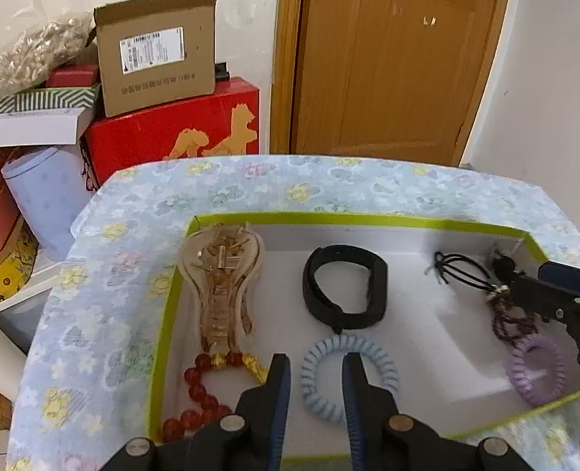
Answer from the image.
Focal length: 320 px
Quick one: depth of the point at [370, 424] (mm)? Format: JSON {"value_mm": 71}
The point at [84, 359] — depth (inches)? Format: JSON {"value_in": 6.1}
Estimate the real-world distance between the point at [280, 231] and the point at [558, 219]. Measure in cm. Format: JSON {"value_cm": 37.6}
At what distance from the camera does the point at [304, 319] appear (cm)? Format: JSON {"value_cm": 18.6}
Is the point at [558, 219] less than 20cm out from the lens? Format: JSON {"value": false}
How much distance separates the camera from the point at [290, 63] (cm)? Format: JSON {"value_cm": 78.4}
